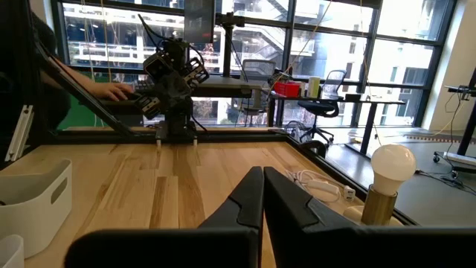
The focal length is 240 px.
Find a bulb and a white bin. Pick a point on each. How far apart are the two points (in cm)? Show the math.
Bulb: pixel (394, 164), depth ≈ 33.9 cm
White bin: pixel (22, 211), depth ≈ 27.5 cm
Offset in the image plane ≈ 47.0 cm
Depth offset = 33.9 - 27.5 = 6.4 cm
Distance = sqrt(offset in the image plane^2 + depth offset^2) = sqrt(47.0^2 + 6.4^2) = 47.4 cm
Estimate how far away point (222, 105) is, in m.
3.443
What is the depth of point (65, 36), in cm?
316.2
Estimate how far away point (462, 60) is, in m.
4.534
